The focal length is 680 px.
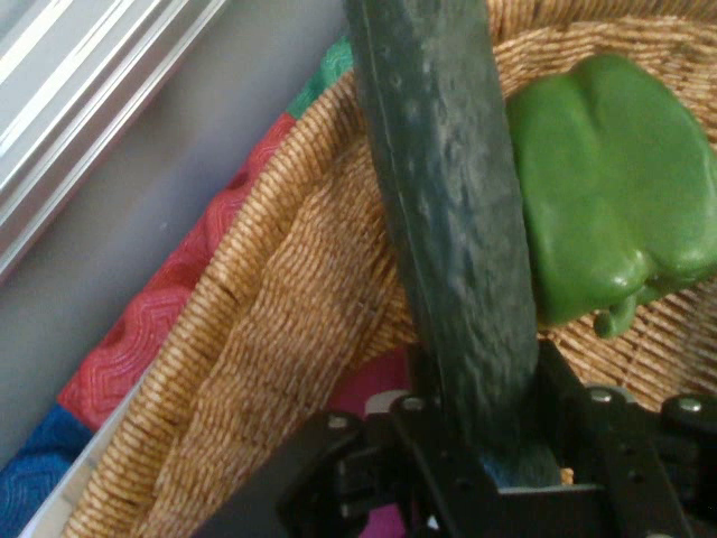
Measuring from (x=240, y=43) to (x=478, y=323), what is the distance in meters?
0.472

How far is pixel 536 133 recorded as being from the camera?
0.212m

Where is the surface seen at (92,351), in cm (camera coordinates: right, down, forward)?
(-20.9, 6.5, 53.6)

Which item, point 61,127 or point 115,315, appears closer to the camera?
point 61,127

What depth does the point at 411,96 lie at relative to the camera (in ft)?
0.489

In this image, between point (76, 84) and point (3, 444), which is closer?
point (76, 84)

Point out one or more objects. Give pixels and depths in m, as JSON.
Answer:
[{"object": "cucumber", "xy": [448, 223], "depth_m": 0.154}, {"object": "green bell pepper", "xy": [616, 201], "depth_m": 0.200}]

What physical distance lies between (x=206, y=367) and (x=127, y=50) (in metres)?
0.264

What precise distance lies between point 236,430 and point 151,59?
278 millimetres

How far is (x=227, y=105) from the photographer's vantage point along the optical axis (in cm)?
59.9

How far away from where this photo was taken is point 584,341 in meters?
0.252

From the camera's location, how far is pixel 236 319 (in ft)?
0.713

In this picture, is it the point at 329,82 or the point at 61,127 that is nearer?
the point at 61,127

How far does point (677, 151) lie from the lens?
19.8cm

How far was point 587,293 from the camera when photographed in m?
0.198

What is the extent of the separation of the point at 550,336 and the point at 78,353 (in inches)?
18.76

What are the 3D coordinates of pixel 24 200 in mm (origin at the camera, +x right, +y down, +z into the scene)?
(-196, -40, 401)

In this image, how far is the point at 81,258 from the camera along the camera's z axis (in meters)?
0.537
